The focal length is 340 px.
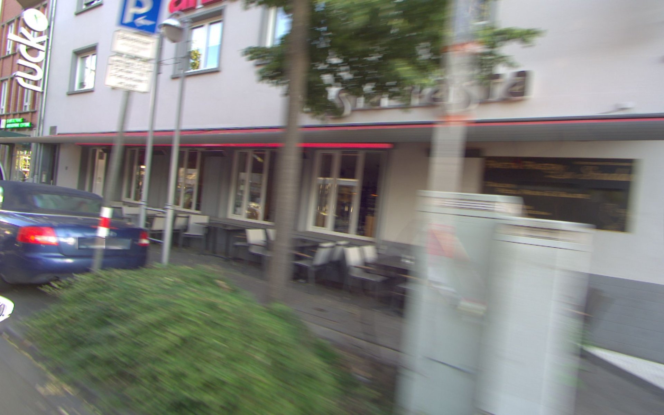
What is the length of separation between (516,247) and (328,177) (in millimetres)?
11452

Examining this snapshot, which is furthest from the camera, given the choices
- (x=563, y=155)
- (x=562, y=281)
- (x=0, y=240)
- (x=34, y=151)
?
(x=34, y=151)

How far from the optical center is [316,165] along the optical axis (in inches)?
299

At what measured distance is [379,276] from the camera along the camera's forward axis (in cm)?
578

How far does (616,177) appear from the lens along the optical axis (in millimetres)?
4782

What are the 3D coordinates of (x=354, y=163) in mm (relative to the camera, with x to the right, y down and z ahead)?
(770, -1847, 12343)

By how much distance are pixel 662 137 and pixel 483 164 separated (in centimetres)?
259

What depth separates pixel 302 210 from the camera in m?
7.30

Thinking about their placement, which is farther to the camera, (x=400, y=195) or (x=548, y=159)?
(x=400, y=195)

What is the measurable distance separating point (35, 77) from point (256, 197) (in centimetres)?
1023

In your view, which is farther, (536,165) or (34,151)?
(34,151)

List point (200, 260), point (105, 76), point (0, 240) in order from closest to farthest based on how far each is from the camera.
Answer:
1. point (105, 76)
2. point (0, 240)
3. point (200, 260)

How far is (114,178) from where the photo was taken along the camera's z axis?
11.4 meters

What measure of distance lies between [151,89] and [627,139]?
15.2ft

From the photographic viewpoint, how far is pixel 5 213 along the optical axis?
4.41 m

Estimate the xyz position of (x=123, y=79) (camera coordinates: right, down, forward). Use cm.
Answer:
(-211, -133, 343)

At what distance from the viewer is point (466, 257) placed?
212 cm

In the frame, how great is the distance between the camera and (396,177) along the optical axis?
645 cm

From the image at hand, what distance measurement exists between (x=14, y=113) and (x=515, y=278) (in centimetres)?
2224

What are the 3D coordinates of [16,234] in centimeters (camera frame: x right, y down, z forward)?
(-371, 20, 400)

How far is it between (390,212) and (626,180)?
349cm

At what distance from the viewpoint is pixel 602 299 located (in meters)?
4.03
